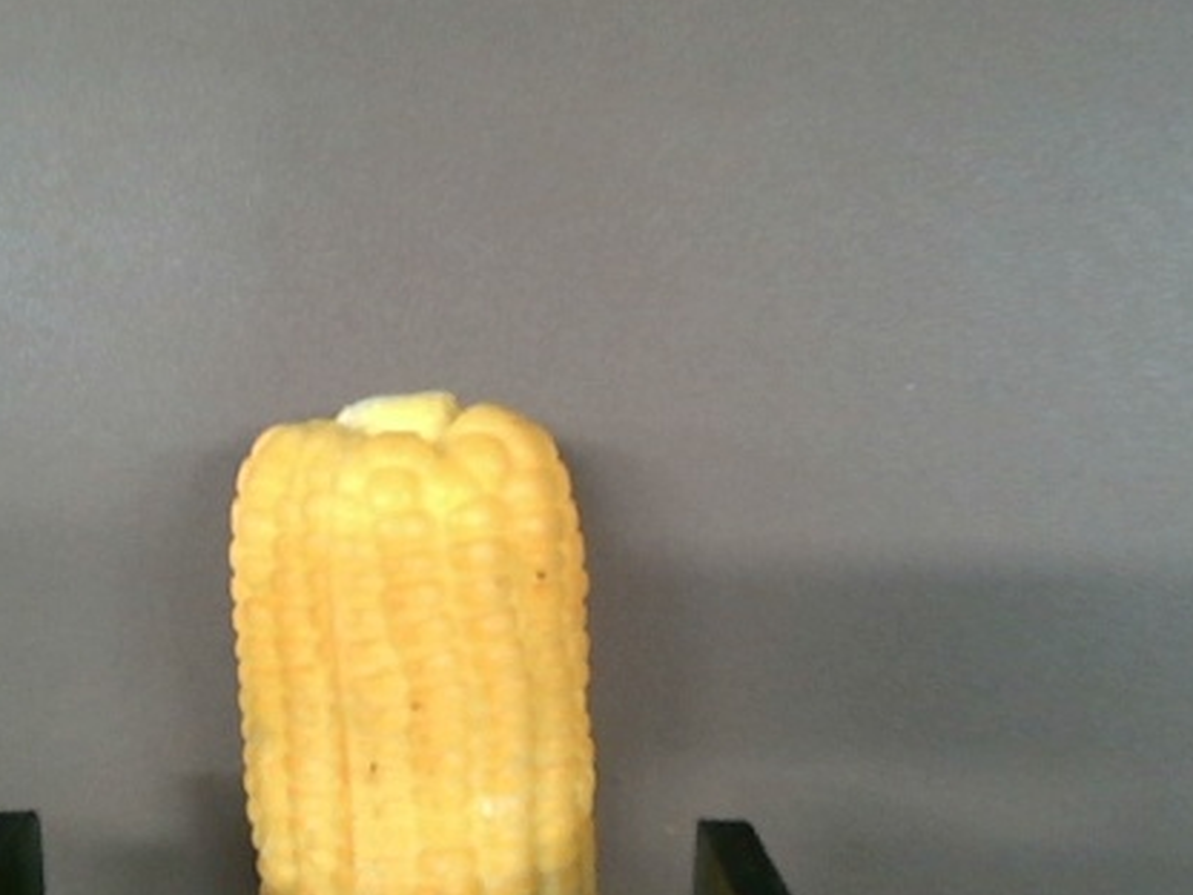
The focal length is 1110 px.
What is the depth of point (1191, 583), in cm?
18.2
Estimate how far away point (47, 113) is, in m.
0.185
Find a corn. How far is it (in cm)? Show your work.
Location: (408, 549)
Opposite edges: (244, 767), (591, 755)
Size in pixels = √((591 - 244)² + (767 - 755)²) = 347 px
Real size ≈ 4.7 cm
Distance from the camera = focal length · real size / size in pixels = 1110 · 4.7 / 347 = 15.0 cm
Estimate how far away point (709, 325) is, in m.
0.183
